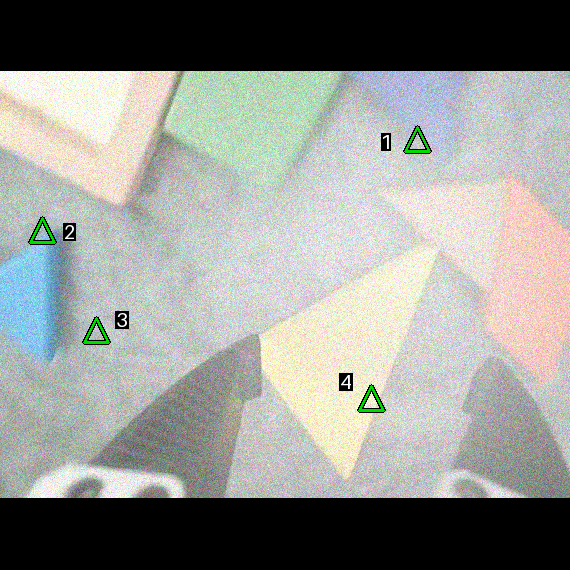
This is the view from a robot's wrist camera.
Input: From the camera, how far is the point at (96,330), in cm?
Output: 14.3
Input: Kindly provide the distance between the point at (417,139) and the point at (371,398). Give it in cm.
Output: 8.9
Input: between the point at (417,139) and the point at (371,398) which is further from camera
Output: point at (371,398)
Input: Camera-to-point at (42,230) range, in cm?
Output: 12.8
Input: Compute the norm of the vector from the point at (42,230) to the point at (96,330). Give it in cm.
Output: 3.8
